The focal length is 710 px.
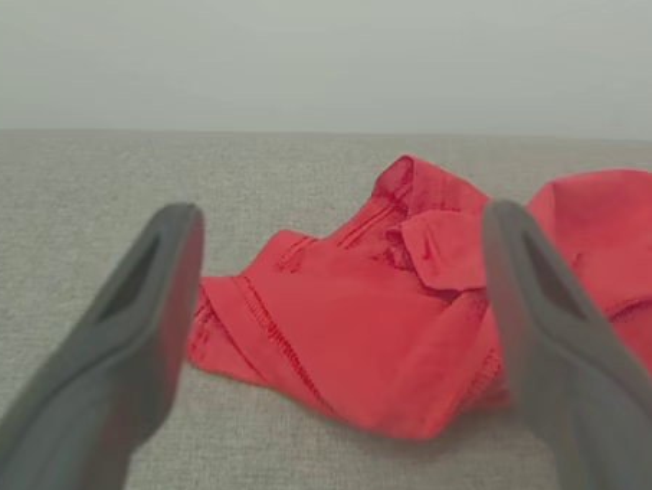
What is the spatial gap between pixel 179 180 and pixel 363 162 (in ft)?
0.375

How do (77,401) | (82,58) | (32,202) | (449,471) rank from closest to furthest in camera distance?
1. (77,401)
2. (449,471)
3. (32,202)
4. (82,58)

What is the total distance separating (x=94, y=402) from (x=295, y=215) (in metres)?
0.313

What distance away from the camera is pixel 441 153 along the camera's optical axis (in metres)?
0.461

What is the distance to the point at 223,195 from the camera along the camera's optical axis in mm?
405

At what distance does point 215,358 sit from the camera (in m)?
0.290

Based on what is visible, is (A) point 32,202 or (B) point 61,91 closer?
(A) point 32,202

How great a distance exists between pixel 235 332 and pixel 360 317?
0.053 m

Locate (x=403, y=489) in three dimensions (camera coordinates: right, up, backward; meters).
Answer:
(0.026, -0.083, -0.248)

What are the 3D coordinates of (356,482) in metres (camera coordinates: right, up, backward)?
(0.010, -0.081, -0.249)

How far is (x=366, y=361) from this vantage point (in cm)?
25.7

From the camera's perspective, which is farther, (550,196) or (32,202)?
(32,202)

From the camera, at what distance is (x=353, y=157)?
1.472 ft

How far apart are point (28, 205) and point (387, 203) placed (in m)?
0.197

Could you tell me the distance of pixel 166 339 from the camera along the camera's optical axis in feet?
0.278

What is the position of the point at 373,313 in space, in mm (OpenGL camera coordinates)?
(17, -26, -270)

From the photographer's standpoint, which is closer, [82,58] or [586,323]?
[586,323]

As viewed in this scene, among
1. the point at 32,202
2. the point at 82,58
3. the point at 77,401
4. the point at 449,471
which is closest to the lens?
the point at 77,401

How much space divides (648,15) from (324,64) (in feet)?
0.942

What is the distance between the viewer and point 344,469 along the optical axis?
10.00 inches

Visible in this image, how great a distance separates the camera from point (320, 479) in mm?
250

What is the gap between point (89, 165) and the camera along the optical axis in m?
0.441

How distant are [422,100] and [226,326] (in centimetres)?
39.7
